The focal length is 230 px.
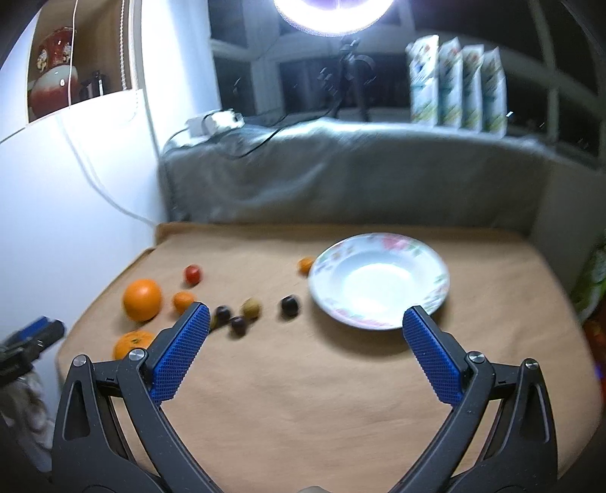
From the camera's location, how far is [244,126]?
38.9cm

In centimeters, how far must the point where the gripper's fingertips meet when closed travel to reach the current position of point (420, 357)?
6.9

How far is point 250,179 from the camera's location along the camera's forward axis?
1.340 ft

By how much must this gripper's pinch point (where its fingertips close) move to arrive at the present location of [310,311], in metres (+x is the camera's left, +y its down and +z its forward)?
(-0.006, 0.055, 0.162)

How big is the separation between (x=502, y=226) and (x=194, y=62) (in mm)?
872

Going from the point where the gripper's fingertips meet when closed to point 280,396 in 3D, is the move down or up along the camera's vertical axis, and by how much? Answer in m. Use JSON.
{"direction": "down", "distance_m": 0.120}

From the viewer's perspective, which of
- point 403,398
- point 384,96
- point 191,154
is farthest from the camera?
point 384,96

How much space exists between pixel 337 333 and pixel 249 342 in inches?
4.17

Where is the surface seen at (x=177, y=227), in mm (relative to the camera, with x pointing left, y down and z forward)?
(301, -30, 493)

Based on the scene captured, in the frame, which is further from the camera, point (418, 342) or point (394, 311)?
point (394, 311)

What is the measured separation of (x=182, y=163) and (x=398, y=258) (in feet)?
1.551

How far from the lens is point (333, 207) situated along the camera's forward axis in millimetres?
389

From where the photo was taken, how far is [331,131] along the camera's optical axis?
0.344 metres

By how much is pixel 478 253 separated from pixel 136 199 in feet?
2.265

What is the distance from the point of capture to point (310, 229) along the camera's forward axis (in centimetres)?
42.5

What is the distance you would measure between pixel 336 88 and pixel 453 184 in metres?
0.285

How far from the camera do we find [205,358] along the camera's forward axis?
238 millimetres

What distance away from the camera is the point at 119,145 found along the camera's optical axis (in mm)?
349

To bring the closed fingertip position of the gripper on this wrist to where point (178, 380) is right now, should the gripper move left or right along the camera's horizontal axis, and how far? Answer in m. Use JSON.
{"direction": "left", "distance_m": 0.050}

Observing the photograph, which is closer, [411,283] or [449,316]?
[449,316]

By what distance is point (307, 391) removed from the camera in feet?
0.649

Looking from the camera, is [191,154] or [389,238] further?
[191,154]

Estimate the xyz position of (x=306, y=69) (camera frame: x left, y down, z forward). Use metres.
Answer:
(-0.010, -0.816, 0.898)

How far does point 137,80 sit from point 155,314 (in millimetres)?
506

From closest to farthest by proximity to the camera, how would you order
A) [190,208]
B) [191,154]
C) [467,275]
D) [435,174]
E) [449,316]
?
[449,316], [467,275], [435,174], [191,154], [190,208]

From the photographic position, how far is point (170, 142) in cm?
47.3

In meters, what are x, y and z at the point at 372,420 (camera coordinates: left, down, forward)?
(-0.063, 0.165, 0.161)
